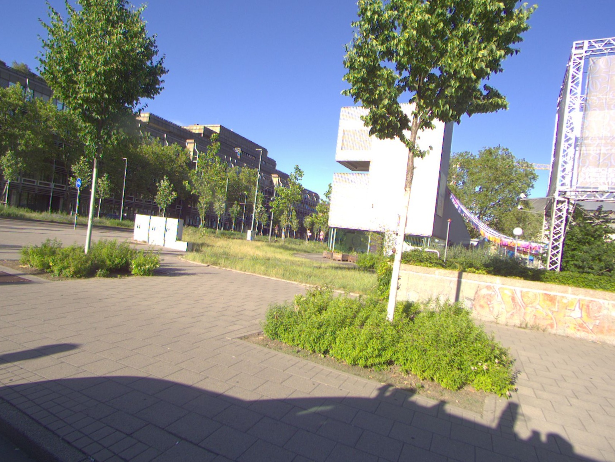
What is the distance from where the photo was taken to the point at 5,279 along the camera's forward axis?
6542 millimetres

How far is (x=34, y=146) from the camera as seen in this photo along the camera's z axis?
48028mm

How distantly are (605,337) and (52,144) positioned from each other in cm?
6424

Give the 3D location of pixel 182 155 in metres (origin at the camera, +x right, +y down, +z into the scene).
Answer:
(-26.03, -14.92, 78.01)

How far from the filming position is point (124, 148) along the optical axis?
354 inches

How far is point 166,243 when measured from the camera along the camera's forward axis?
61.8ft

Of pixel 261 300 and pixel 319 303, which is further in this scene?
pixel 261 300

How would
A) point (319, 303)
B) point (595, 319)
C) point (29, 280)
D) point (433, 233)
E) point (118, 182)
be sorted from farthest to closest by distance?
point (118, 182) → point (433, 233) → point (595, 319) → point (29, 280) → point (319, 303)

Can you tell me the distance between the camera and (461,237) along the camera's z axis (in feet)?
166

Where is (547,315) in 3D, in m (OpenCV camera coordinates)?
(4.73, 1.61, 7.66)

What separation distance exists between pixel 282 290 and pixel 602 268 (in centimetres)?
1121

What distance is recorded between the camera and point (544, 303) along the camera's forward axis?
7.66 m

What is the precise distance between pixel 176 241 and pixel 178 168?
6324cm

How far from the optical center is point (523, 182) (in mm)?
68335

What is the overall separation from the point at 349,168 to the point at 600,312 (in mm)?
32730

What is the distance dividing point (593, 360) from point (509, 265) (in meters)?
7.60

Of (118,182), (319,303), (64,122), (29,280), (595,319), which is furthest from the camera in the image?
(118,182)

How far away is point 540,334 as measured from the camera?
7.45 m

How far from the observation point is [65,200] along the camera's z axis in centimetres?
6781

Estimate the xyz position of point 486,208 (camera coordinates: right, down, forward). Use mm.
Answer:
(31077, -3680, 67542)

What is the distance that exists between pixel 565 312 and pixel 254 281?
6767 mm

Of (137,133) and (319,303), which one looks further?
(137,133)

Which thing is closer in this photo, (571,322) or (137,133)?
(571,322)
